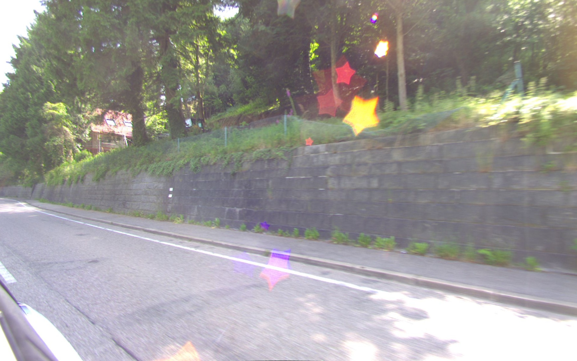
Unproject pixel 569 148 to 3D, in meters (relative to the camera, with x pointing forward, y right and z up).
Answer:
(4.72, 4.49, 0.47)

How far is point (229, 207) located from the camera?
975cm

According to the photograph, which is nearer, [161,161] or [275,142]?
[275,142]

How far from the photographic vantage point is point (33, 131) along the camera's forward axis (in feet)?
122

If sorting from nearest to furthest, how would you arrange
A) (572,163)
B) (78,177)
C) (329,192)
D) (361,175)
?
(572,163), (361,175), (329,192), (78,177)

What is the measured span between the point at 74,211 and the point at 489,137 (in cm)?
2500

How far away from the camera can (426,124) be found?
621 cm

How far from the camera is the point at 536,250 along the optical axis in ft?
15.5

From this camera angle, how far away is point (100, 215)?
17274 millimetres

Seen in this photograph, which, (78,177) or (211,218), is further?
(78,177)

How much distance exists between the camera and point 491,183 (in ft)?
17.4

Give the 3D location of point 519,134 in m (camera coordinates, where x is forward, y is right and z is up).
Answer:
(5.20, 4.09, 0.76)

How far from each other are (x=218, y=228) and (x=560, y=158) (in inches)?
336

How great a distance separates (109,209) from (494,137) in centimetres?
1823

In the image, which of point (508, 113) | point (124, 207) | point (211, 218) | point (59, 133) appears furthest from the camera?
point (59, 133)

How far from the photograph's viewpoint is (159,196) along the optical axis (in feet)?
43.3

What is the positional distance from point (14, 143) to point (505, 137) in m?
53.6

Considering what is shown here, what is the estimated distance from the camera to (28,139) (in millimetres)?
43333

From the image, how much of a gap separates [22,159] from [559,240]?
205ft

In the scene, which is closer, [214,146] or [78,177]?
[214,146]

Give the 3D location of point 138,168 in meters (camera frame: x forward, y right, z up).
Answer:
(15.19, -7.38, 0.54)

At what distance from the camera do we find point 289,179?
8348 millimetres

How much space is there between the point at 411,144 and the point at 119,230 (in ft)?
35.5
